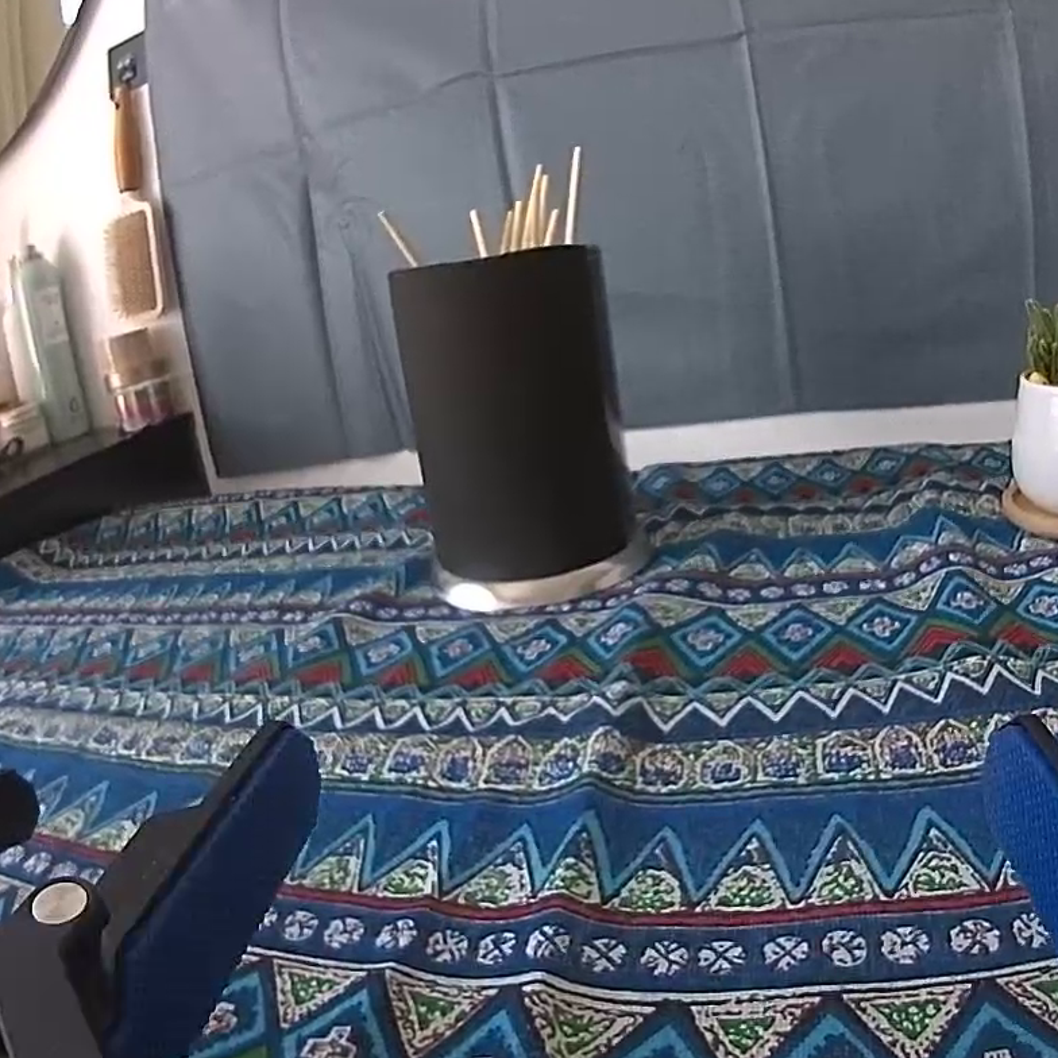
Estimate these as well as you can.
> Check the length of the black holder @ <504, 342>.
approx. 15.2 centimetres
> Out of the patterned cloth @ <653, 1000> and the black holder @ <504, 342>, which one is the farther away?
the black holder
> Exceeds 5.1 centimetres in width: the black holder @ <504, 342>? True or false?
true
